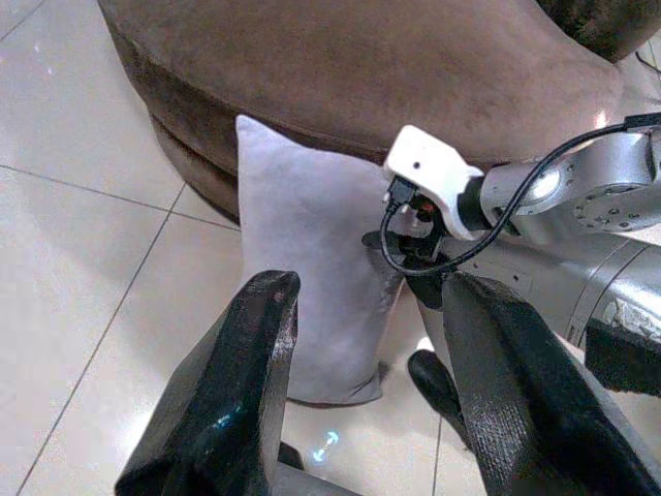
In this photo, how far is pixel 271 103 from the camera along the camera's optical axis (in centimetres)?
46.0

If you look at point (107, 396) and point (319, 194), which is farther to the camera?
point (107, 396)

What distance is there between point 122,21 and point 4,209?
442mm

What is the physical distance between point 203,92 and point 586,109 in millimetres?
469

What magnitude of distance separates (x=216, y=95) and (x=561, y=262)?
39.7 centimetres

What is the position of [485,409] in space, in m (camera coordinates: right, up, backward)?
(0.027, -0.029, -0.076)

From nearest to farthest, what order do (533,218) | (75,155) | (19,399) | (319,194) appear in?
1. (533,218)
2. (319,194)
3. (19,399)
4. (75,155)

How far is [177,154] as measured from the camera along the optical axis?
732mm

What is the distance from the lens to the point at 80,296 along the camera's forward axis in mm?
673

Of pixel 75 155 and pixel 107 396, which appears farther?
pixel 75 155

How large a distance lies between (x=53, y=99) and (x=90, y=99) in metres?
0.07

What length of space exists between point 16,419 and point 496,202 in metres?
0.68

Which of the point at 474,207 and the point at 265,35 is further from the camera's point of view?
the point at 265,35

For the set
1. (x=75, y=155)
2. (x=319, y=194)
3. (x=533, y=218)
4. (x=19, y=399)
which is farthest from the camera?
(x=75, y=155)

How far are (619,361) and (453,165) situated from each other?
0.579ft

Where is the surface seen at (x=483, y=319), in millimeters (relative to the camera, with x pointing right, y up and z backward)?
(28, -13, -79)

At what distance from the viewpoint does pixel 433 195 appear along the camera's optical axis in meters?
0.33

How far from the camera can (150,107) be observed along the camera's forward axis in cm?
64.6

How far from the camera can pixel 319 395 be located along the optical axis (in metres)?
0.61

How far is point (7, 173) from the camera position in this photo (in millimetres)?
771

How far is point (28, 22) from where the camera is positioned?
3.139 feet

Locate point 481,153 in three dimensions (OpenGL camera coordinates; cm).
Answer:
(16.5, 10.7, -47.3)

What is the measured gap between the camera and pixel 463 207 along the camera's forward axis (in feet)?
1.08
